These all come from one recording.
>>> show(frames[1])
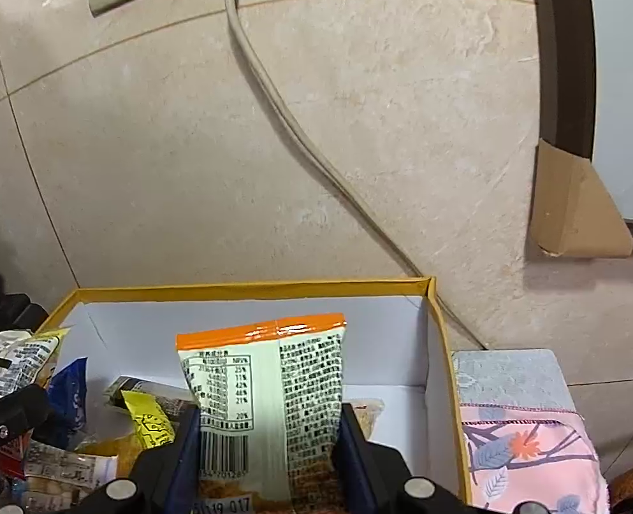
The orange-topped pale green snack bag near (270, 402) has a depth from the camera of 4.5 inches.
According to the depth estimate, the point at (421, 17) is 9.5 inches from the camera.
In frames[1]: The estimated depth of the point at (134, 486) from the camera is 2.6 inches.
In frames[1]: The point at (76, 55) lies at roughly 10.5 inches from the camera.
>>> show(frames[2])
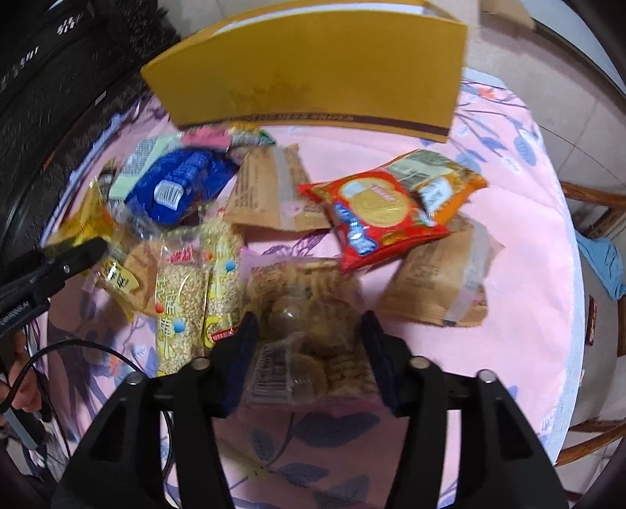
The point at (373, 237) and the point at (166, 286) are 4.6 inches apart.
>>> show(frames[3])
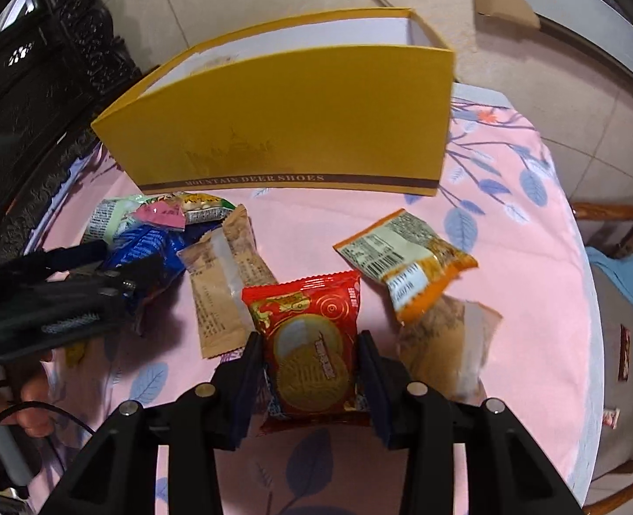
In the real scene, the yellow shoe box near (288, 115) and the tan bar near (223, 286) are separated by 4.7 inches, point to point.
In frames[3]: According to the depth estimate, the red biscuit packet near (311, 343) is 4.5 inches from the camera.
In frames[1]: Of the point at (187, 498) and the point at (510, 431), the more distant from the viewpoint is the point at (510, 431).
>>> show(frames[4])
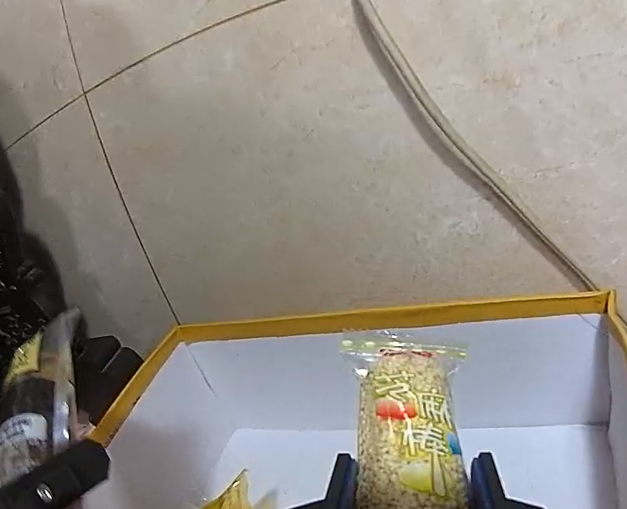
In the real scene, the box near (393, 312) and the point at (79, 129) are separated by 12.7 inches, point to point.
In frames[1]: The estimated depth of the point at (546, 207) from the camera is 10.7 inches.
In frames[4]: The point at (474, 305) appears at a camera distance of 10.6 inches.
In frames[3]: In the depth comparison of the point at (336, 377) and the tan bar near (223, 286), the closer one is the point at (336, 377).
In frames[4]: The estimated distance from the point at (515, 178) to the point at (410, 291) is 4.7 inches.
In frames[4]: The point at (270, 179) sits 13.8 inches from the camera.
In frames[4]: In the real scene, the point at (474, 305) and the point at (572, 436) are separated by 5.0 inches, point to point.
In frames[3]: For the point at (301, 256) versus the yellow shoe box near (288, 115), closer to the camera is the yellow shoe box near (288, 115).
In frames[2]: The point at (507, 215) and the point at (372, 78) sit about 6.0 inches from each other.
